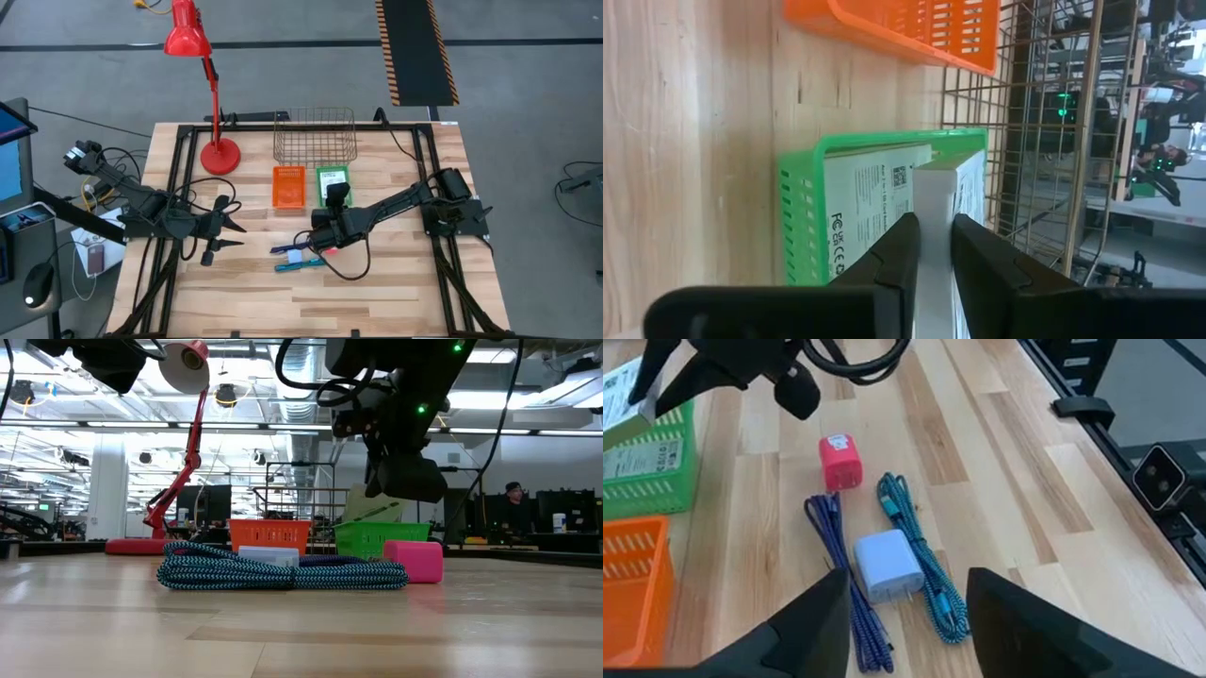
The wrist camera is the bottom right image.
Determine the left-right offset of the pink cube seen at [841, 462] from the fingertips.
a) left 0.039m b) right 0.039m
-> a) left 0.039m
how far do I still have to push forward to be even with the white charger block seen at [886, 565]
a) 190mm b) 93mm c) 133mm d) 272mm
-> a) 190mm
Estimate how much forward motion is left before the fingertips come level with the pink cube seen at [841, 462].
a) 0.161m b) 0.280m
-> b) 0.280m
